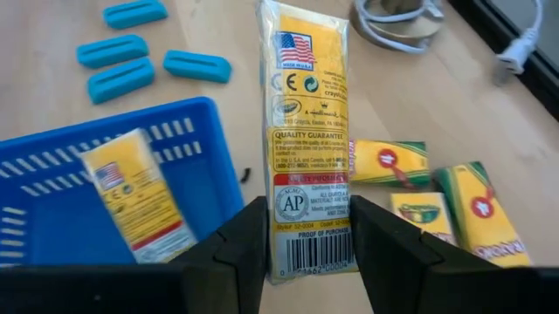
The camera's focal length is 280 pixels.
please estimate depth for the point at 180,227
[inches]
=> Approximately 6.6 inches
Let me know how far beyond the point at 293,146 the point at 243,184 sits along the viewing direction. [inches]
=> Approximately 4.7 inches
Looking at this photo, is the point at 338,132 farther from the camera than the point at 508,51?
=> Nope
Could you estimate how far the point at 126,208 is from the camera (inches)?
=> Approximately 6.4 inches
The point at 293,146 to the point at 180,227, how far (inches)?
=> Approximately 4.3 inches
